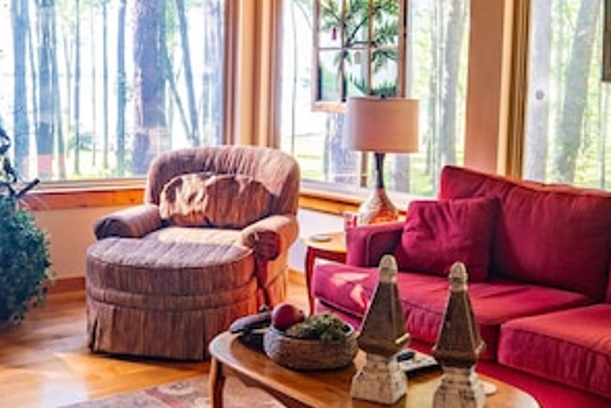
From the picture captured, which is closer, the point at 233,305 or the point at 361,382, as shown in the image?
the point at 361,382

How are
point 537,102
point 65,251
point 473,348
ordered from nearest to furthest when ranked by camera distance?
point 473,348, point 537,102, point 65,251

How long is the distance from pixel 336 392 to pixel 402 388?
184mm

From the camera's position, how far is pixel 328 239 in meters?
4.63

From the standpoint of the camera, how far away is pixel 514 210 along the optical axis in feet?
12.9

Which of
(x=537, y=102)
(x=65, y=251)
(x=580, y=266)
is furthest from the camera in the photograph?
(x=65, y=251)

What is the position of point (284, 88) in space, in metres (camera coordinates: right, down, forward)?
(-0.14, -0.75, 5.87)

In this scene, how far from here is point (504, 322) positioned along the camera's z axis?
3333 millimetres

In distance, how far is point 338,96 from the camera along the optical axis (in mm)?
5468

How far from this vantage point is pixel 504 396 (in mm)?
2613

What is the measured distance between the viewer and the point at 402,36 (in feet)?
16.7

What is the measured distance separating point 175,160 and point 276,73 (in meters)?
1.19

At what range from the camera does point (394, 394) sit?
2495 mm

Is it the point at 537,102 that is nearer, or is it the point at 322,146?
the point at 537,102

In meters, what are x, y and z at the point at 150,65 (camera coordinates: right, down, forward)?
(-0.97, -0.87, 5.62)

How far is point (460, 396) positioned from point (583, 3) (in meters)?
2.45

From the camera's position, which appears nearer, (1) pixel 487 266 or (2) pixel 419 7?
(1) pixel 487 266

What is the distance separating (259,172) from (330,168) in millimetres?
848

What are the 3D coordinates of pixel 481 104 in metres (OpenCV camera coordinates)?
(0.87, -0.50, 4.58)

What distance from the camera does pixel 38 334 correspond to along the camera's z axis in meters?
4.50

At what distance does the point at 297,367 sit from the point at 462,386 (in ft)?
1.76

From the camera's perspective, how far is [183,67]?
5.76 m

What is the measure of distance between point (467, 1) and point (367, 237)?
57.3 inches
